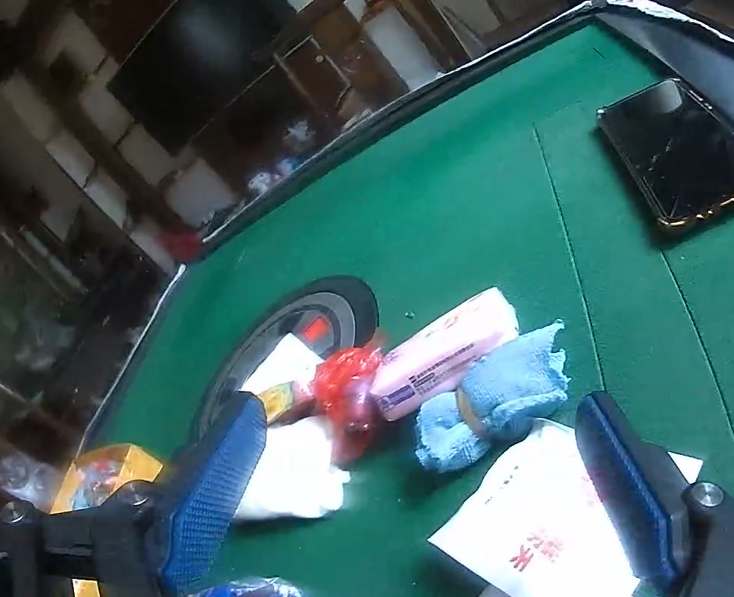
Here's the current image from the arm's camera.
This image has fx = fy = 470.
How far into the scene is the surface at (x=142, y=3), counting from the camera?
Options: 1.03 metres | 4.42 metres | 0.50 metres | 2.13 metres

2.13 metres

How far away from the viewer does the surface at (x=149, y=15) sit?
Options: 4.24 metres | 2.18 metres | 0.58 metres | 1.13 metres

2.18 metres

How far away from the viewer does the surface at (x=120, y=126) sit?
Options: 1.45 metres | 2.72 metres | 5.13 metres | 9.67 metres

2.72 metres

